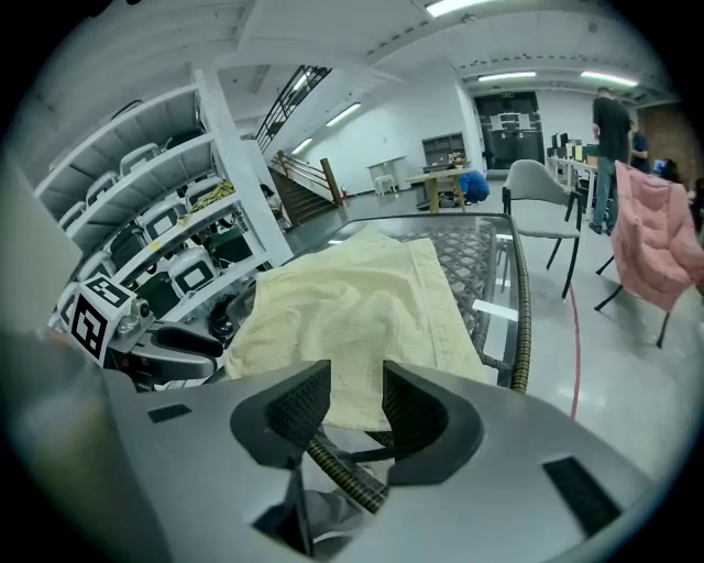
closest between pixel (343, 321) and pixel (473, 251): pixel (343, 321)
camera range to the pants seen at (353, 309): 0.8 ft
